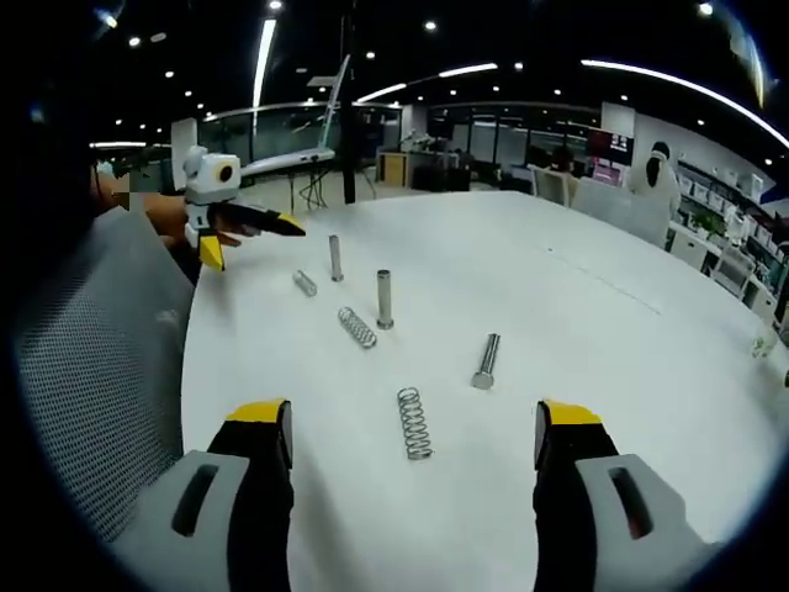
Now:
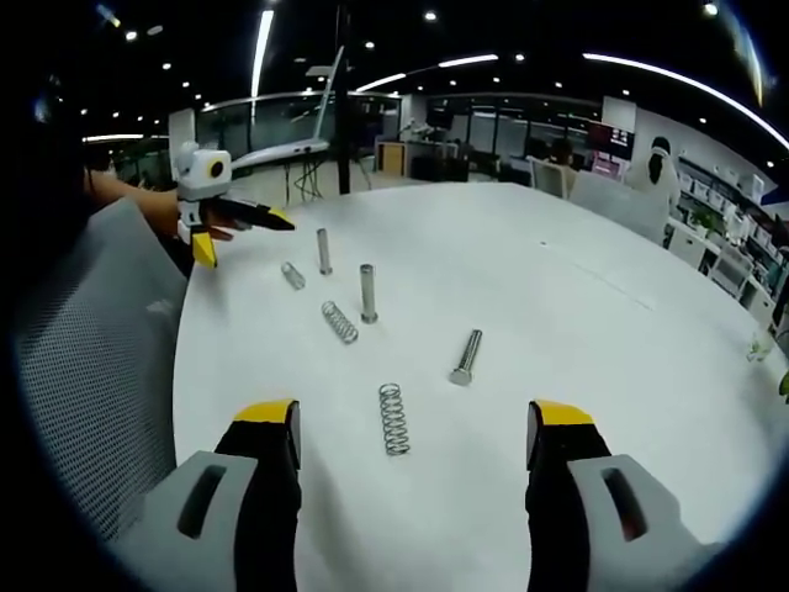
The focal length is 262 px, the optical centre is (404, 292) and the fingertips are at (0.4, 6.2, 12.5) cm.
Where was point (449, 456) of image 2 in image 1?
[470, 460]
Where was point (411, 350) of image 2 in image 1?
[429, 355]
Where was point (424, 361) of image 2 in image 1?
[443, 366]
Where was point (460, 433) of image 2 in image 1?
[479, 437]
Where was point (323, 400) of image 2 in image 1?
[340, 405]
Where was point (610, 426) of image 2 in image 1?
[620, 426]
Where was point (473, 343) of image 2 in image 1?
[492, 347]
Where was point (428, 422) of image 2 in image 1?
[449, 426]
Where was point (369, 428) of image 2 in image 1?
[388, 433]
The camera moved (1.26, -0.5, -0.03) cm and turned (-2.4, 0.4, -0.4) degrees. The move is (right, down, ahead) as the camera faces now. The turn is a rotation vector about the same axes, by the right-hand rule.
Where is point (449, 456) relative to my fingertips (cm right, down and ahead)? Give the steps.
In image 1: (470, 460)
Lens distortion: too large to triangulate
Depth ≈ 14.3 cm
Right of the camera ≈ 2.9 cm
Down from the camera ≈ 10.6 cm
From the fingertips = (right, down, depth) - fingertips = (2.9, 10.6, 14.3) - (0.4, 6.2, 12.5) = (2.5, 4.4, 1.8) cm
Would closing now pinch that exact spot? no
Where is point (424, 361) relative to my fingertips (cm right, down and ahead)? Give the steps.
In image 1: (443, 366)
Lens distortion: small
Without the rotation = (443, 366) rotated by (2.4, -0.4, 0.4) degrees = (440, 354)
Parallax in x = 440 - 424 = 16 px
Pixels from centre = 440 - 404 = 36 px
Depth = (focal length * move right - pixels from centre * move ahead) / parallax = (262 * 1.26 - 36 * (-0.03)) / 16 = (330.12 - (-1.08)) / 16 = 331.2 / 16 = 20.7 cm
Right of the camera ≈ 1.6 cm
Down from the camera ≈ 5.7 cm
From the fingertips = (right, down, depth) - fingertips = (1.6, 5.7, 20.7) - (0.4, 6.2, 12.5) = (1.2, -0.5, 8.2) cm
Would closing now pinch that exact spot? no
